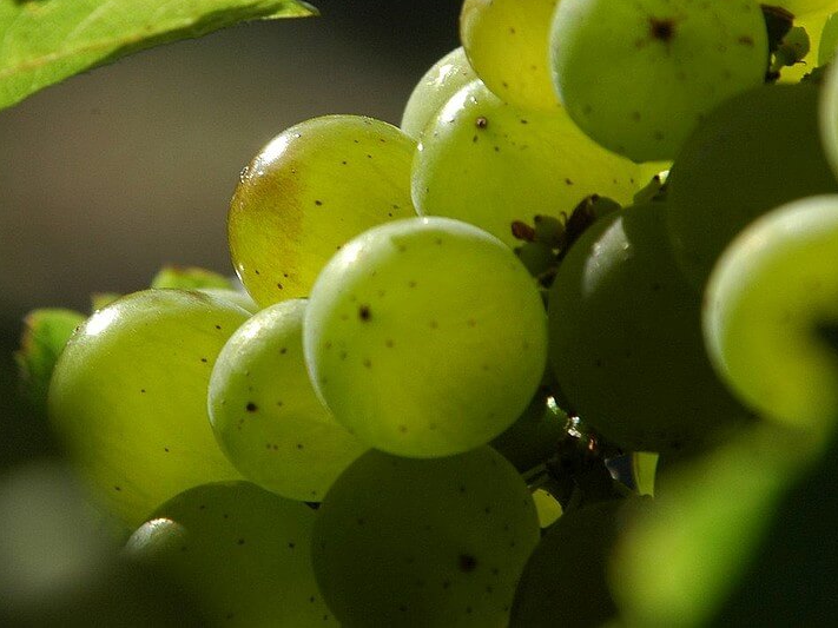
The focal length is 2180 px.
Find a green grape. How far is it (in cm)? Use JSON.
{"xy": [634, 338], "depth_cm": 12.3}
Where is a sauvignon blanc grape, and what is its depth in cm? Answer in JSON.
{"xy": [424, 336], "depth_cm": 12.4}
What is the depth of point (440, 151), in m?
0.141
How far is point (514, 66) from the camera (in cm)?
13.6
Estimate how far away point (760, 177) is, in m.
0.115
